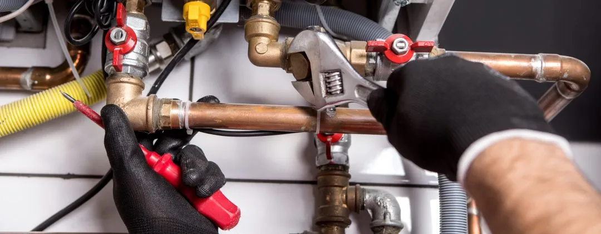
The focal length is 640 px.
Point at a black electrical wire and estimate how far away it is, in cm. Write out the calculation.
Location: (75, 203)
Edge pixels: (31, 231), (112, 175)
Apparent size = √((112 - 31)² + (231 - 175)²) = 98 px
True size ≈ 10.2 cm
Depth = focal length × true size / apparent size = 640 × 10.2 / 98 = 66.6 cm
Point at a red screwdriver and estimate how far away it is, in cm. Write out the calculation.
Location: (173, 178)
Edge pixels: (60, 92), (237, 223)
Apparent size = √((237 - 60)² + (223 - 92)²) = 220 px
True size ≈ 20.4 cm
Depth = focal length × true size / apparent size = 640 × 20.4 / 220 = 59.3 cm
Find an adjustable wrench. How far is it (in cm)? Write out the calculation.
Location: (329, 73)
Edge pixels: (297, 34), (365, 105)
Apparent size = √((365 - 297)² + (105 - 34)²) = 98 px
True size ≈ 8.3 cm
Depth = focal length × true size / apparent size = 640 × 8.3 / 98 = 54.2 cm
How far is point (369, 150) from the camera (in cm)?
72.6
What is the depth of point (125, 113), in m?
0.572
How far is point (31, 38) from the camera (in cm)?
73.3
